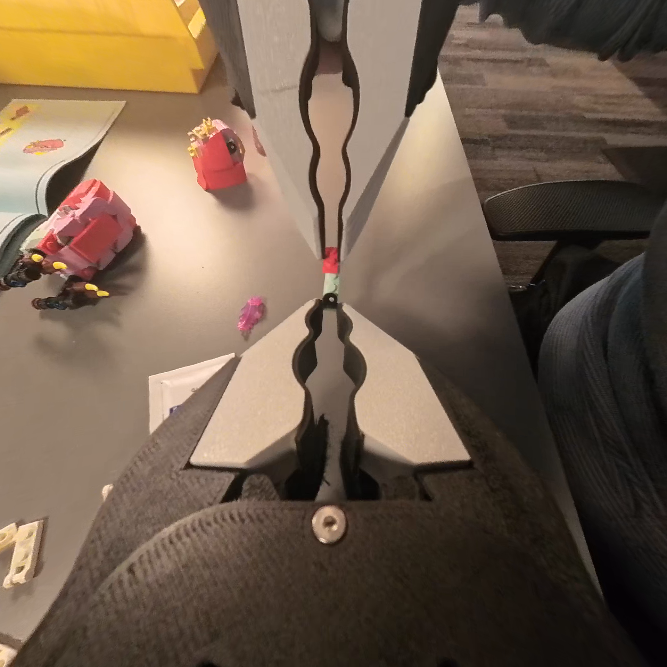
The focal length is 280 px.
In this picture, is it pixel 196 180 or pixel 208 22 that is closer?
pixel 208 22

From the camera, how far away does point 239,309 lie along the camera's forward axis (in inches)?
7.54

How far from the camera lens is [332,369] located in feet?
0.566

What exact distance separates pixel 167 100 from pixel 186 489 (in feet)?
1.407

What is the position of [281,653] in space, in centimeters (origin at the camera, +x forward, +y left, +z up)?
(3.7, 0.7, -4.3)

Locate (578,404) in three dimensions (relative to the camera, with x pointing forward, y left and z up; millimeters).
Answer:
(213, -186, -54)

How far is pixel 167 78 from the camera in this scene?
0.314 m

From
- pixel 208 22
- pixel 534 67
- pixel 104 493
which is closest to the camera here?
pixel 208 22

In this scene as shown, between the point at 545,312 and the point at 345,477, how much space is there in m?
0.283

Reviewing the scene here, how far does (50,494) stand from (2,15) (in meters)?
0.448

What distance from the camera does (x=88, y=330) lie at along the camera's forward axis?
0.593ft

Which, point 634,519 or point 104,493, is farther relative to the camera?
point 634,519

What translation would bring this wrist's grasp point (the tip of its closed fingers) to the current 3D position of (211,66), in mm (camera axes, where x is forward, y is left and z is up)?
(210, 158, 330)

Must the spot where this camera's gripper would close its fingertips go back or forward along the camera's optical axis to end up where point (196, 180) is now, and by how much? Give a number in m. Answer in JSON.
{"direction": "forward", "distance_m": 0.103}

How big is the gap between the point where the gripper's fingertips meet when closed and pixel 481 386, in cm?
10.3

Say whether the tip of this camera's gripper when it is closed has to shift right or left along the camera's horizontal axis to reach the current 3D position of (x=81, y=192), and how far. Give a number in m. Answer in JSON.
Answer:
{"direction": "left", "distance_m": 0.171}

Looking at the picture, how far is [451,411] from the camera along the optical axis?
7.7cm

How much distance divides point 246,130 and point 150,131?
0.323 feet

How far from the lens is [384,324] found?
0.620 ft

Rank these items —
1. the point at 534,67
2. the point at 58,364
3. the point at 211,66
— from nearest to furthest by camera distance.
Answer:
the point at 58,364 → the point at 211,66 → the point at 534,67

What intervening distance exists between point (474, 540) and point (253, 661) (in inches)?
1.47

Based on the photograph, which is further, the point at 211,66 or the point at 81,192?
the point at 211,66

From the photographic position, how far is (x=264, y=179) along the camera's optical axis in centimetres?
25.9

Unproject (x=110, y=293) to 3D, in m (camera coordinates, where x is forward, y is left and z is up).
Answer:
(0.194, 0.155, 0.028)

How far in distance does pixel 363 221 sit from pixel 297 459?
11.0cm

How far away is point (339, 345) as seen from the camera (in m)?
0.180

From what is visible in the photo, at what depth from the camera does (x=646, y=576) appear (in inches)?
6.69
